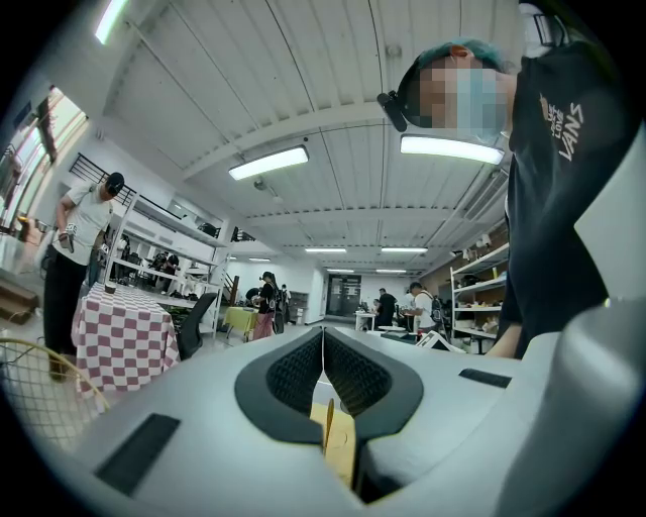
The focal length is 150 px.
Which one's further back, point (436, 193) or point (449, 228)? -> point (449, 228)
Tell me the distance from the viewpoint to point (328, 142). Roughly is fine. -> 1.8 meters
Taking depth into account, what's the distance between point (436, 193) and point (427, 276)? Roughly is fine. -> 3.8 meters
Which has the larger distance to the camera, point (228, 192) or point (427, 276)? -> point (427, 276)
Pick the nearer of point (455, 243) and point (432, 205). -> point (432, 205)
